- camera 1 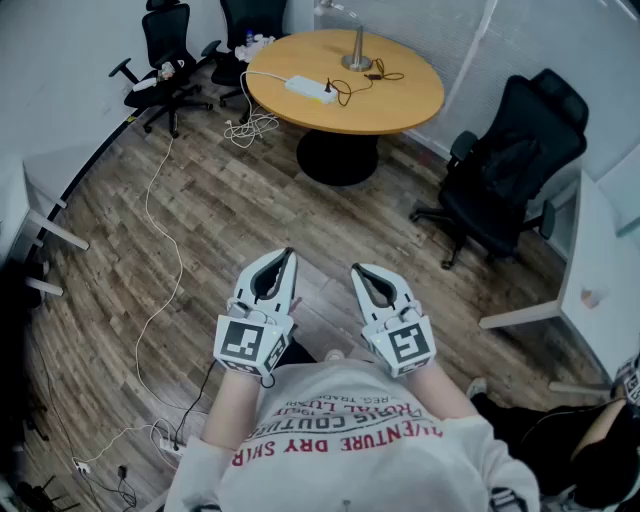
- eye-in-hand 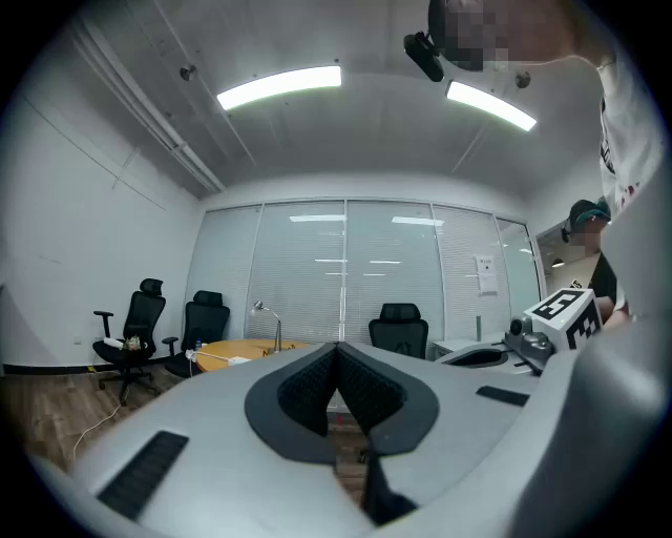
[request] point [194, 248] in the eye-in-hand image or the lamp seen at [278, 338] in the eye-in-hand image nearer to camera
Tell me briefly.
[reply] I'd say the lamp seen at [278, 338] in the eye-in-hand image.
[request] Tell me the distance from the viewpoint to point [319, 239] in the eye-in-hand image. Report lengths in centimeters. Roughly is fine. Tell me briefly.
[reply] Estimated at 176 cm.
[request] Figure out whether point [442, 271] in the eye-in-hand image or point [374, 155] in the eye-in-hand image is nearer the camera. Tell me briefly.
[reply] It's point [442, 271] in the eye-in-hand image.
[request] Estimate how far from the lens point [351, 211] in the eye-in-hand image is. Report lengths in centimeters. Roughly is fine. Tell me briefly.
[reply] Approximately 183 cm.
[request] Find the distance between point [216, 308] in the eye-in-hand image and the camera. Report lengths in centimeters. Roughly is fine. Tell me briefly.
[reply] It's about 153 cm away.
